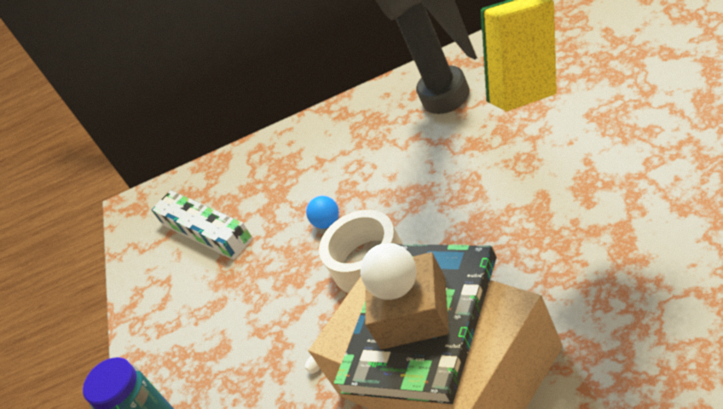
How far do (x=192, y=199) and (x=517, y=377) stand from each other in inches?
24.24

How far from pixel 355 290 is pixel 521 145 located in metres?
0.342

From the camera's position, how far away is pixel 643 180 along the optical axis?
4.298ft

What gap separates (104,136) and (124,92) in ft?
0.312

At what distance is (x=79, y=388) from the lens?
256.0 centimetres

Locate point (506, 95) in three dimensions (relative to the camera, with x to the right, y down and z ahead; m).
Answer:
(0.148, -0.113, 1.112)

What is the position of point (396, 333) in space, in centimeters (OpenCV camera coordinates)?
(3.5, 13.3, 111.1)

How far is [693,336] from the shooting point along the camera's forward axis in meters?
1.141

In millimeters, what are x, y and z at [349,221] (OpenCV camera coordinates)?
(-16, 21, 1382)

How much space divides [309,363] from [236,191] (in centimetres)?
38.0

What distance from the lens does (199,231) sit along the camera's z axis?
1497mm

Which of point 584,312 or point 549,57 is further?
point 584,312

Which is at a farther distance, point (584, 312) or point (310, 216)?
point (310, 216)

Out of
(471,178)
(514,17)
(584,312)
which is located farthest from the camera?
(471,178)

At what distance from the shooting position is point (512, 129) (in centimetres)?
145.3

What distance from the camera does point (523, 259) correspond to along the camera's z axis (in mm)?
1296

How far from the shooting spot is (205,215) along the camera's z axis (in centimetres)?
151.5

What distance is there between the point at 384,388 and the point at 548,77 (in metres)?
0.365

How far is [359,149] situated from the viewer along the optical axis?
1.543 meters

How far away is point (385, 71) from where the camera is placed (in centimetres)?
183.8

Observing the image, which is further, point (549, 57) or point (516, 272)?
point (516, 272)

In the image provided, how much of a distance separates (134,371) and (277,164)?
18.54 inches

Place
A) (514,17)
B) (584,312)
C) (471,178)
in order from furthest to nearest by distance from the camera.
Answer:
1. (471,178)
2. (584,312)
3. (514,17)
